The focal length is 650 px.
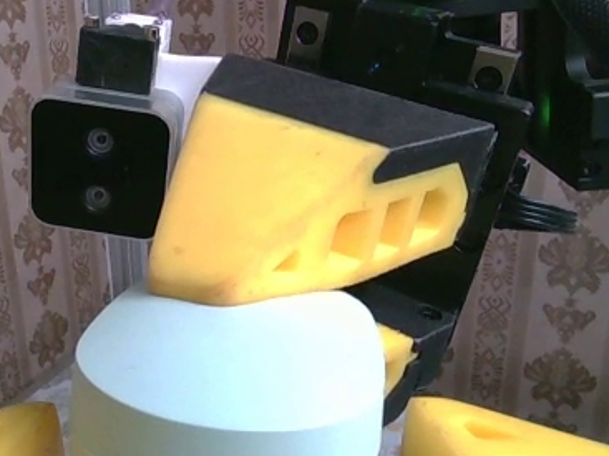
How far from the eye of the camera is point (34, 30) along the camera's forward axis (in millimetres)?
672

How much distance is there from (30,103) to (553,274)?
58.5cm

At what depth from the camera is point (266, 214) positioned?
0.093 metres

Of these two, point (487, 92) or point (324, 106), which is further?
point (487, 92)

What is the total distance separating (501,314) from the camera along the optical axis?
72.5cm

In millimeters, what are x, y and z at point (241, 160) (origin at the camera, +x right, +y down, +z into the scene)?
(-10, -10, 97)

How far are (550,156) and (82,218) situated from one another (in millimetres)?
161

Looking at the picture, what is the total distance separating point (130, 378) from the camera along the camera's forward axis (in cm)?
7.0

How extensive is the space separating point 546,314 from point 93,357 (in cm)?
69.3

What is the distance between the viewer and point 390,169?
10.4 cm

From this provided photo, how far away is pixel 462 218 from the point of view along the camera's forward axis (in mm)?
134

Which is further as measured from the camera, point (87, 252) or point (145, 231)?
point (87, 252)

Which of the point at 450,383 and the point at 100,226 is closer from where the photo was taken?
the point at 100,226

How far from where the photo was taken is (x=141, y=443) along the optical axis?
6.6cm

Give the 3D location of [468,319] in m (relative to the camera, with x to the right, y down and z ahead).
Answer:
(0.176, 0.098, 0.740)

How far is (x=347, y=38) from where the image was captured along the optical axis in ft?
0.516

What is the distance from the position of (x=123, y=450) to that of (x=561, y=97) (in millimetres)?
199
